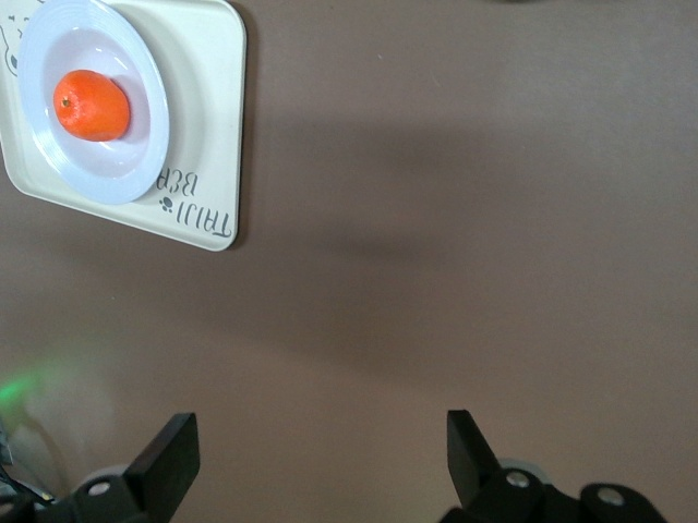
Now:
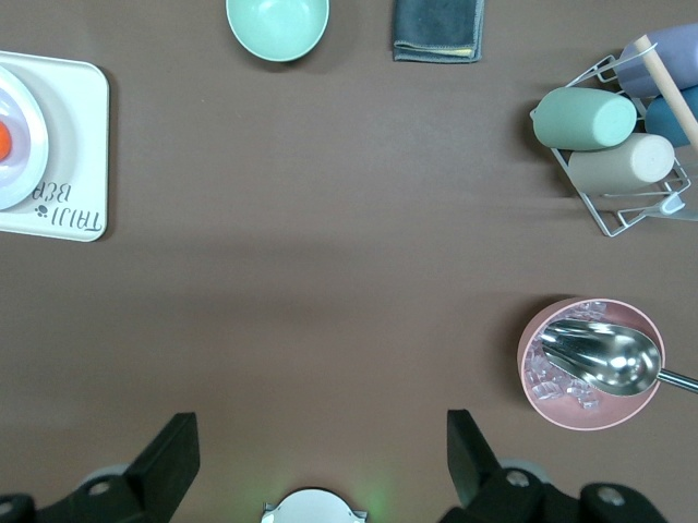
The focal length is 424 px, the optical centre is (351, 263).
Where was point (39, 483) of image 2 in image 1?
hidden
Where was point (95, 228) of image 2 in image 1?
[224, 233]
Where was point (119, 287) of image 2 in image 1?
[250, 309]
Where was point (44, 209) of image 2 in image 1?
[168, 203]
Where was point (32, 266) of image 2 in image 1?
[158, 268]
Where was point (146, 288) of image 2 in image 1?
[282, 317]
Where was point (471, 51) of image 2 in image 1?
out of view
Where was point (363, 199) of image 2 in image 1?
[644, 244]
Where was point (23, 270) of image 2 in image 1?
[149, 271]
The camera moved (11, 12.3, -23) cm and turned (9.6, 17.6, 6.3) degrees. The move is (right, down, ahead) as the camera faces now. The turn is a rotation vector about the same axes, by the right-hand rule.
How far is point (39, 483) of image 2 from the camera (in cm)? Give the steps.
Same point in image 1: hidden, so can't triangulate
Depth by eye ≈ 74.7 cm
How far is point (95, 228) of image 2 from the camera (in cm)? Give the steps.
Same point in image 1: (224, 233)
Lens distortion: small
With the camera's turn undone = (224, 233) rotated by (-9.6, -17.6, -6.3) degrees = (62, 330)
Shift in y = 330 - 228 = 102 px
Pixels from centre = 330 - 263 = 67 px
Depth = (focal length × move down - pixels from centre × move ahead) / shift = (424 × 12.3 - 67 × (-23)) / 102 = (5215.2 - (-1541)) / 102 = 6756.2 / 102 = 66.2 cm
